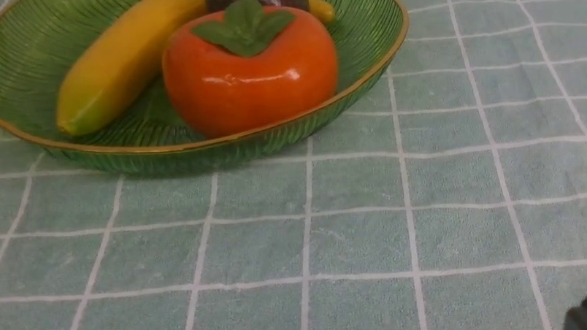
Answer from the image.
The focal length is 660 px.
Wider than 54 millimetres? I mean the persimmon. Yes.
Q: distance between the banana at x=115, y=69 and the persimmon at x=251, y=55? No need to be exact. Spell it out. Ninety-six millimetres.
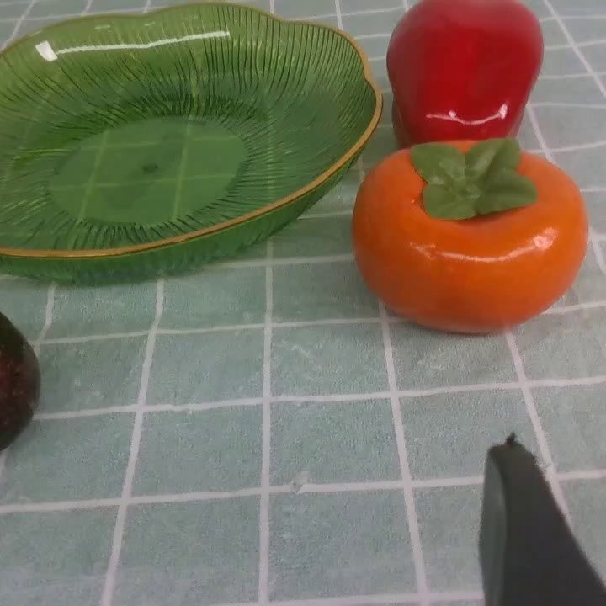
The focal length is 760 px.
Q: distance between the persimmon at x=471, y=224 and the plate at x=101, y=158? No need to be exact. Spell it out. Two hundred thirty-seven millimetres.
